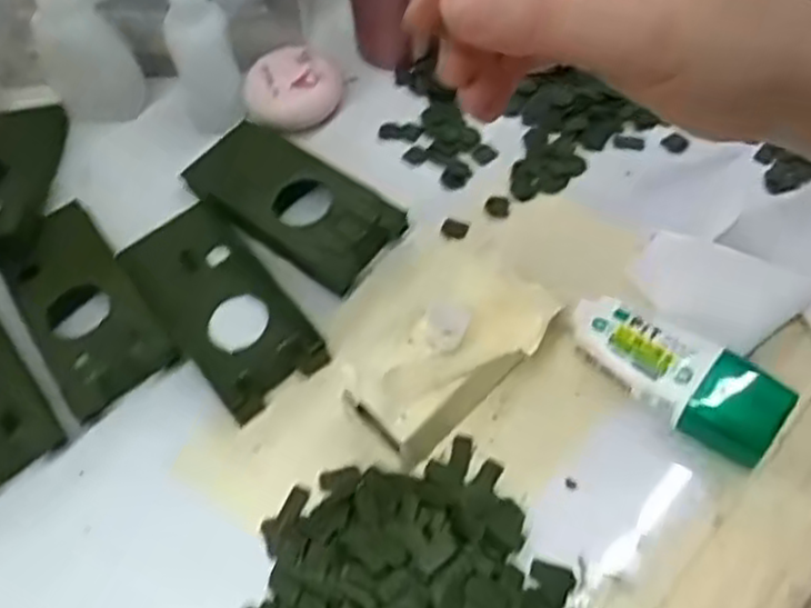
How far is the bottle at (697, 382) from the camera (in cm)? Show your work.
Opposite edges: (572, 310), (779, 434)
True size ~ 8.8 cm
Size in pixels = sqrt((779 - 572)**2 + (434 - 310)**2) = 241 px
Focal length ~ 810 px
Depth = focal length * true size / size in pixels = 810 * 8.8 / 241 = 29.6 cm
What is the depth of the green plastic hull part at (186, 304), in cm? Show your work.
Opposite edges: (160, 226), (281, 382)
True size ~ 8.3 cm
Size in pixels = sqrt((281 - 160)**2 + (382 - 226)**2) = 197 px
Depth = focal length * true size / size in pixels = 810 * 8.3 / 197 = 34.1 cm
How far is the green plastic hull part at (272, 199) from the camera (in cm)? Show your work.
Opposite edges: (212, 145), (375, 258)
True size ~ 8.9 cm
Size in pixels = sqrt((375 - 212)**2 + (258 - 145)**2) = 198 px
Depth = focal length * true size / size in pixels = 810 * 8.9 / 198 = 36.4 cm
